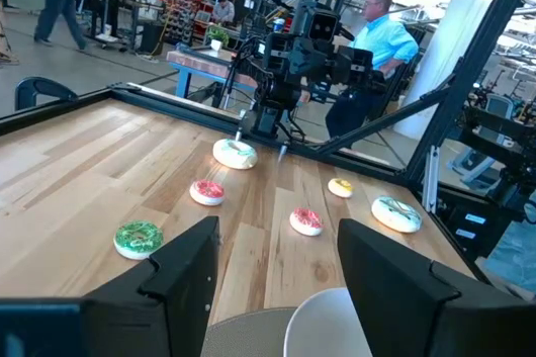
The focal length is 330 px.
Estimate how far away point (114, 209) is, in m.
0.391
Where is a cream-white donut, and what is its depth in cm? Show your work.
Pixel: (235, 154)
Endpoints: (213, 147), (256, 161)
Size in pixels = √((256 - 213)² + (161 - 147)²) = 45 px
Real size ≈ 8.4 cm
Distance from the camera = focal length × real size / size in pixels = 330 × 8.4 / 45 = 61.6 cm
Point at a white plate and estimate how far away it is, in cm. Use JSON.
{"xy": [325, 333], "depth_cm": 26.1}
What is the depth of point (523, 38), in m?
3.135
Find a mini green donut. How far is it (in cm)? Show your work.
Pixel: (140, 236)
Endpoints: (114, 240), (162, 240)
Size in pixels = 162 - 114 = 48 px
Real size ≈ 4.6 cm
Distance from the camera = focal length × real size / size in pixels = 330 × 4.6 / 48 = 31.6 cm
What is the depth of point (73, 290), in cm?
27.7
